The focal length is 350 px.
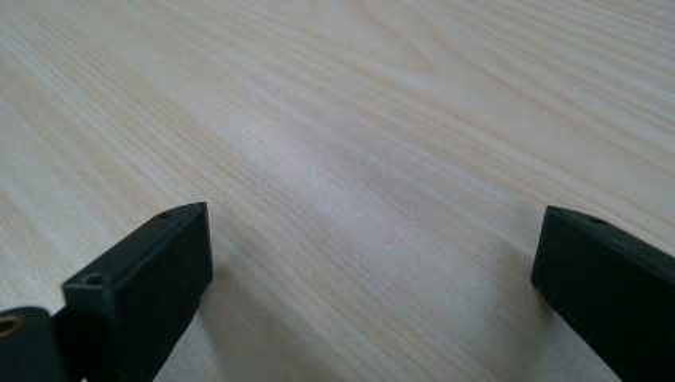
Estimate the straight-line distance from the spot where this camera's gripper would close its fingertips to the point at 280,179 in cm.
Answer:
2.9

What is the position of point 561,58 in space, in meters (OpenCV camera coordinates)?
(0.090, -0.054, 0.138)

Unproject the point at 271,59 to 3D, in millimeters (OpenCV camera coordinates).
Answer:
(-26, -53, 139)

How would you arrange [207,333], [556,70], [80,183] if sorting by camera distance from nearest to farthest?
[207,333]
[80,183]
[556,70]

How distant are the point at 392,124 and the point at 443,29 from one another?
0.185 ft

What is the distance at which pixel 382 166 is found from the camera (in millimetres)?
116

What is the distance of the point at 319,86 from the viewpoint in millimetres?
132

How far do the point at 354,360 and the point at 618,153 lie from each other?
0.112m

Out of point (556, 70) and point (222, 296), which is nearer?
point (222, 296)

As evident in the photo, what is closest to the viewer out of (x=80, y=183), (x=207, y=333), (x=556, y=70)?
(x=207, y=333)

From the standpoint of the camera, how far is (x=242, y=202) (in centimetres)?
11.0

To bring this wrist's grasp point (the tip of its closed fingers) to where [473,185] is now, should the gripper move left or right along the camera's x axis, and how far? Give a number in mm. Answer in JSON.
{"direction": "right", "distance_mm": 36}

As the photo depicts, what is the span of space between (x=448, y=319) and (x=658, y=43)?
147mm

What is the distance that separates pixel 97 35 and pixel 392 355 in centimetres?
17.0

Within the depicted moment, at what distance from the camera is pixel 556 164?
0.116m

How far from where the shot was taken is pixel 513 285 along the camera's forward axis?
0.098 m

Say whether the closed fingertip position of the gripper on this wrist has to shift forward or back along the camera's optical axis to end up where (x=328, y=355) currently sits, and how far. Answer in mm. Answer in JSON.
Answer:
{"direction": "back", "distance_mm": 22}

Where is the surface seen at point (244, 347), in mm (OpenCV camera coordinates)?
(-25, 42, 91)

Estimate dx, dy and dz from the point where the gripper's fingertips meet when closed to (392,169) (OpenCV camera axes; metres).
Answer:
(0.010, -0.014, 0.003)

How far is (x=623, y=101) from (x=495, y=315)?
0.324 feet

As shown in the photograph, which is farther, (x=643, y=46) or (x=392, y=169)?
(x=643, y=46)

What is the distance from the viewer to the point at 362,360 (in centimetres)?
9.0

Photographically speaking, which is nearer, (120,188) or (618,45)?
(120,188)

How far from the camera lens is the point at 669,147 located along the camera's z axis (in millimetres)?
119

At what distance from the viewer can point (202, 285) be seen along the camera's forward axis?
87 millimetres

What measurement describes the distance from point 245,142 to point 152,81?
0.050 metres

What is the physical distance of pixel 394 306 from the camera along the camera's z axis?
0.096m
